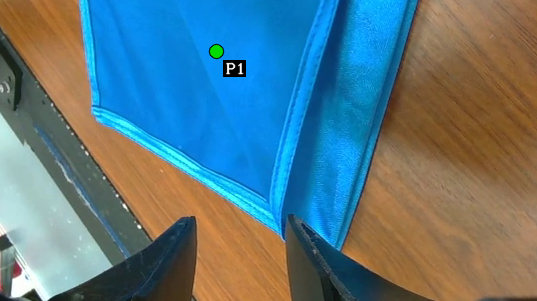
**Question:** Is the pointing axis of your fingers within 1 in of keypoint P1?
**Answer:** Yes

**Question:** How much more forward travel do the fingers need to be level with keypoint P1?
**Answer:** 4.6 in

